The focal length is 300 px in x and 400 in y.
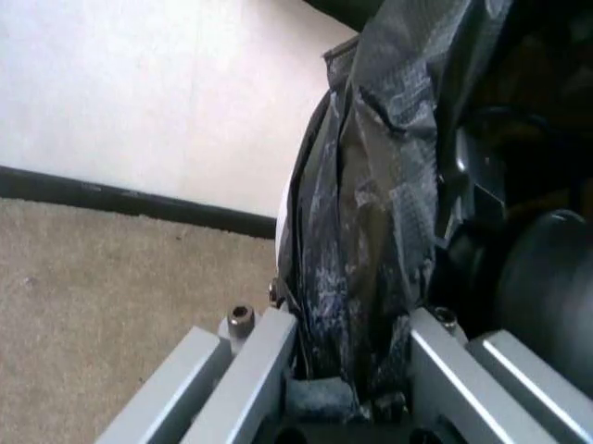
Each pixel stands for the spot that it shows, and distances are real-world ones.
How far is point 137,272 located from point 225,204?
19.4cm

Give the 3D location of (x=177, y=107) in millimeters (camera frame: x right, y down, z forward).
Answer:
(-191, -143, 482)

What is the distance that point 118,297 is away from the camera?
20.91 inches

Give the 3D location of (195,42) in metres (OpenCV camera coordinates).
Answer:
(-0.142, -0.195, 0.421)

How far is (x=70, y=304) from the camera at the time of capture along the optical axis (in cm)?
49.9

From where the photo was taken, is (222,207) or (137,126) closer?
(137,126)

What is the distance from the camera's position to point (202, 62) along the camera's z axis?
17.29 inches

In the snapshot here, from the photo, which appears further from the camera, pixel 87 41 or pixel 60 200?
pixel 60 200

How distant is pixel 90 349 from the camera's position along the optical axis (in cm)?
47.9

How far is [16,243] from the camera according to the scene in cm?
51.1

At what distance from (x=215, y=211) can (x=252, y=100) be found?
225mm

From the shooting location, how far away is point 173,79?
1.480 feet

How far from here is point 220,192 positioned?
61.2 centimetres

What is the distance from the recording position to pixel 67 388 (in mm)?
445

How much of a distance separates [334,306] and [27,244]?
0.65m

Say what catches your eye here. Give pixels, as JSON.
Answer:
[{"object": "crinkled garbage bag", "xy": [372, 186]}, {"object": "trash bin", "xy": [283, 230]}]

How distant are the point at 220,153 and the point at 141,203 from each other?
0.19 metres

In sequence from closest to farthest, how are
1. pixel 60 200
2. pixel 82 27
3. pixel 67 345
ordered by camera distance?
pixel 82 27, pixel 67 345, pixel 60 200
